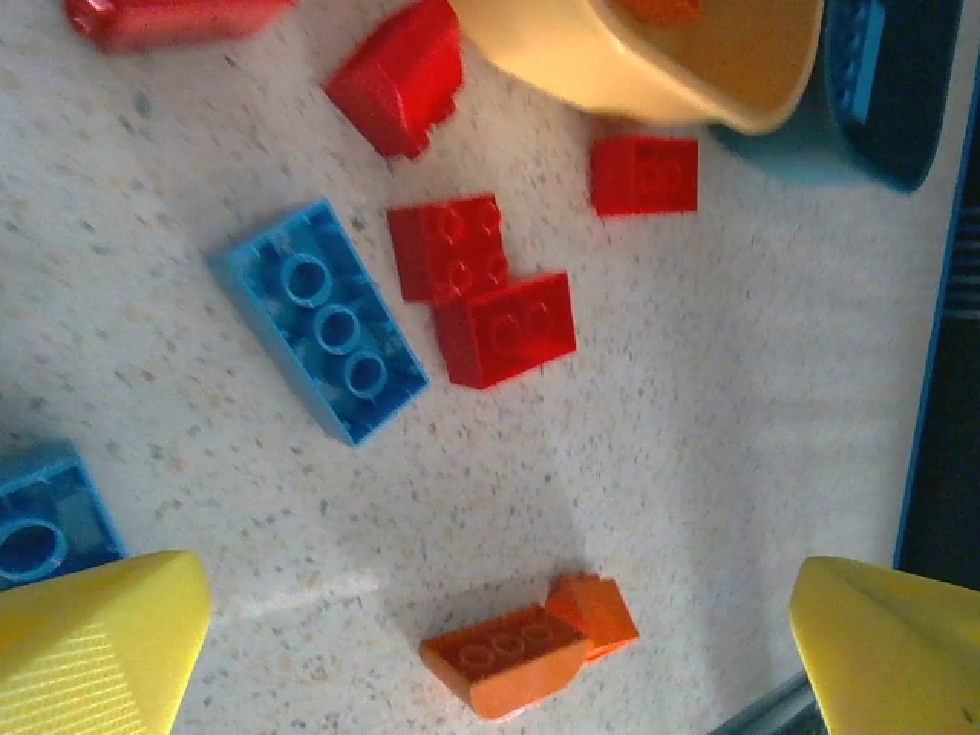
**More than 2 cm wide: is that true of the orange lego at (515,659)? Return a boolean.**
true

**which is nearer, the light blue lego at (859,26) or the orange lego at (515,659)**
orange lego

